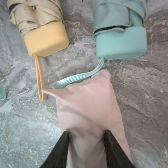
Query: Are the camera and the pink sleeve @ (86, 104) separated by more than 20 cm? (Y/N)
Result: N
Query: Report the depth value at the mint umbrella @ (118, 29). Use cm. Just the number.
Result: 9.4
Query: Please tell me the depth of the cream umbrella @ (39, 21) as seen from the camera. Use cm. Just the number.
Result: 11.4
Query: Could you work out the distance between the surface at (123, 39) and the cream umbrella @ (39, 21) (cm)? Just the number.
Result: 9.9
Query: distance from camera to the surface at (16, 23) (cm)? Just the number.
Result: 11.6
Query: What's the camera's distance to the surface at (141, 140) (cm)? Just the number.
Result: 12.0
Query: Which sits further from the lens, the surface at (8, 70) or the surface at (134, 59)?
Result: surface at (8, 70)
